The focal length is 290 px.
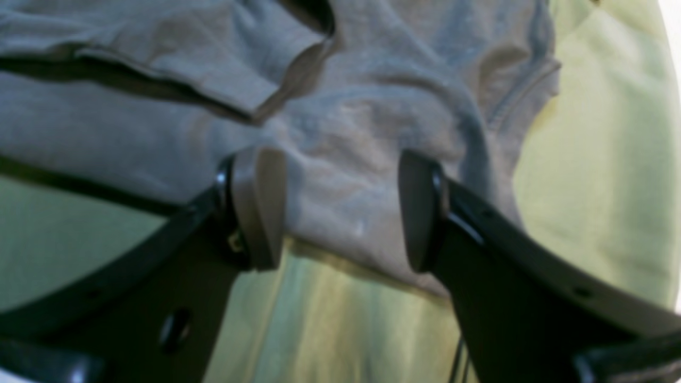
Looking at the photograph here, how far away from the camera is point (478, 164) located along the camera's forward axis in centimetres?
20.3

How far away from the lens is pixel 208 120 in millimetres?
174

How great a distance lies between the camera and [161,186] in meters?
0.161

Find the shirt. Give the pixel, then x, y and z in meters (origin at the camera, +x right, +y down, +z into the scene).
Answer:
(340, 133), at (0.000, -0.037, 0.185)

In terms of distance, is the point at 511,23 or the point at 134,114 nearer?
the point at 134,114

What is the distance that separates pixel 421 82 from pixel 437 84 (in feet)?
0.036

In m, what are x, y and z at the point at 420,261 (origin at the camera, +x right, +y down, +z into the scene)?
(0.025, 0.022, 0.092)

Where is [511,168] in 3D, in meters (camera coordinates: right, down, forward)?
(0.125, -0.017, 0.214)

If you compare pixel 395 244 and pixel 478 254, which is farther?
pixel 395 244

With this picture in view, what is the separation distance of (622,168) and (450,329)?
196mm

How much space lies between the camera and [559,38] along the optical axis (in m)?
0.248

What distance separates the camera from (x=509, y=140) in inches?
8.52

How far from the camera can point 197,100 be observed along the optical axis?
6.89 inches

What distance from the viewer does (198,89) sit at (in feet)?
0.564

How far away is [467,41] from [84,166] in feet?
0.859

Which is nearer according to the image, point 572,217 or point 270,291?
point 270,291

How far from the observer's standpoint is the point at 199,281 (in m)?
0.074

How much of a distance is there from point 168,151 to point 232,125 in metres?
0.038
